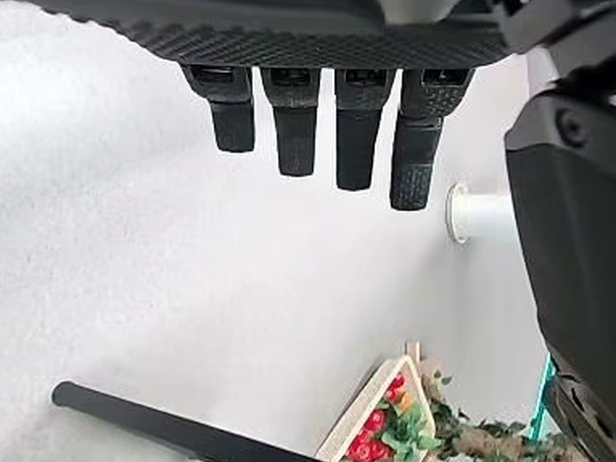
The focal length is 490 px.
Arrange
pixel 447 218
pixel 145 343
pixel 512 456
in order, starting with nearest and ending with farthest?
pixel 145 343
pixel 512 456
pixel 447 218

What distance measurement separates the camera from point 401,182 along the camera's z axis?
0.17 metres

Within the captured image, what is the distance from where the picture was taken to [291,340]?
1.07 m

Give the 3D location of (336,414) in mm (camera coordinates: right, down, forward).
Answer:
(74, 450, 1216)

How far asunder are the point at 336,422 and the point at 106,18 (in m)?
1.26

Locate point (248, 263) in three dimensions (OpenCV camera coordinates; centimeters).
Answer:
(-11.5, 6.1, 95.9)

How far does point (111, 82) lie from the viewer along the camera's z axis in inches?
28.40

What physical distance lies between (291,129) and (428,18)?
0.10 metres

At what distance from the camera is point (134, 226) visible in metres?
0.76

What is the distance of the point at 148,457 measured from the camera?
2.533ft

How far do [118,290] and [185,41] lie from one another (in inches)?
28.12

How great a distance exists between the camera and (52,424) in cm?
65.2

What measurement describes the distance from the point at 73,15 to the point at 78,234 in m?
0.68

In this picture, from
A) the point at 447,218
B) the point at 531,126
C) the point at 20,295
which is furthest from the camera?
the point at 447,218

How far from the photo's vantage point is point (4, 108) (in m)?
0.60

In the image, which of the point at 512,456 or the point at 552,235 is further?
the point at 512,456

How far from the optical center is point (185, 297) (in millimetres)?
834

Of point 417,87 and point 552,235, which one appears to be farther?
point 417,87

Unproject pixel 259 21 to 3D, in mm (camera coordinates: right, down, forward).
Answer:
(-6, -27, 61)

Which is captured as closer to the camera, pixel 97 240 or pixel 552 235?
pixel 552 235

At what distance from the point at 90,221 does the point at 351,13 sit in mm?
712

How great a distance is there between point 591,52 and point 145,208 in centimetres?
77.0

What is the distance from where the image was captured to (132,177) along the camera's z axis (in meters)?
0.75
